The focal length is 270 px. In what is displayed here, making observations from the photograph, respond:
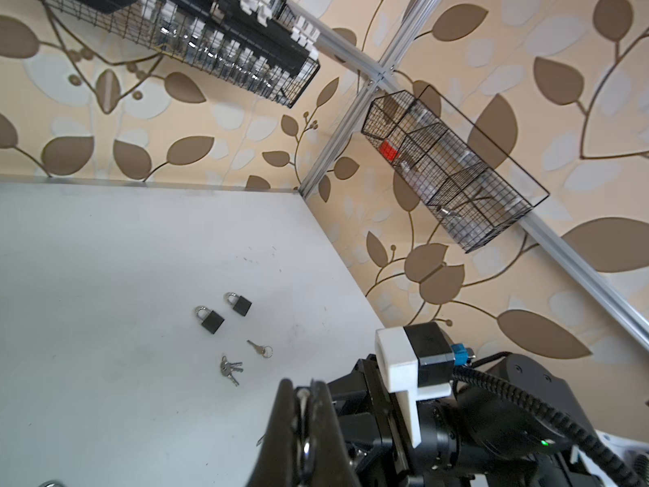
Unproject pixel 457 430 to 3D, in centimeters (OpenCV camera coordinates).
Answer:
(11.4, 15.2, 24.5)

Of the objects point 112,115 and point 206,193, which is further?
point 206,193

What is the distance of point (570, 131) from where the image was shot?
1.807 ft

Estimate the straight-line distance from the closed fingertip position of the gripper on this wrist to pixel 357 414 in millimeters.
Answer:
152

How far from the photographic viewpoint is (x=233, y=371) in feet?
1.498

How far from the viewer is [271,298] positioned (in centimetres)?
59.9

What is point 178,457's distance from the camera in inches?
13.74

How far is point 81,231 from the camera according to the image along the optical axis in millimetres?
446

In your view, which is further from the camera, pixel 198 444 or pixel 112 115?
pixel 112 115

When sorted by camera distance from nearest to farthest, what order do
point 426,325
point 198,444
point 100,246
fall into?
point 426,325 → point 198,444 → point 100,246

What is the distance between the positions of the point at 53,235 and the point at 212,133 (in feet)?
1.175

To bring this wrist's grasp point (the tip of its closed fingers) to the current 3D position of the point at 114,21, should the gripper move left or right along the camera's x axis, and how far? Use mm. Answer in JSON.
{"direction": "left", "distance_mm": 228}

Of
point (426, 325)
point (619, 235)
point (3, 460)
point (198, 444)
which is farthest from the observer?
point (619, 235)

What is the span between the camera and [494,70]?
0.617 meters

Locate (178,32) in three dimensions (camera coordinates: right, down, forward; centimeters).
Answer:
(-18.0, -24.2, 32.0)

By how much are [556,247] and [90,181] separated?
0.939 meters

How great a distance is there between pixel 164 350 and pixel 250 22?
462 millimetres

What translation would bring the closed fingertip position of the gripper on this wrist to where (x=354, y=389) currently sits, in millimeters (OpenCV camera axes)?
(33, 67, 143)

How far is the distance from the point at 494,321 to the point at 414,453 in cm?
55.8

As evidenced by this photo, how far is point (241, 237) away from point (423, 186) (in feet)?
1.423

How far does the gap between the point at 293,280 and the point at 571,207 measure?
58.3cm

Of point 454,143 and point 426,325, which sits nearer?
point 426,325

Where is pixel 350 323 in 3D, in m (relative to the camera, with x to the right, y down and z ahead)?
(0.064, 0.190, 0.698)

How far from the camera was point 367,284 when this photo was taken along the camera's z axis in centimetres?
87.7

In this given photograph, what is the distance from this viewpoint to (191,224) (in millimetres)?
595

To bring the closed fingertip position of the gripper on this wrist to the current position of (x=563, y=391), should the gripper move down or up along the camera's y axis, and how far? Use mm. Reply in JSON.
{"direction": "down", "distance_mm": 59}

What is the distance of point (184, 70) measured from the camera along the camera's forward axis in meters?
0.493
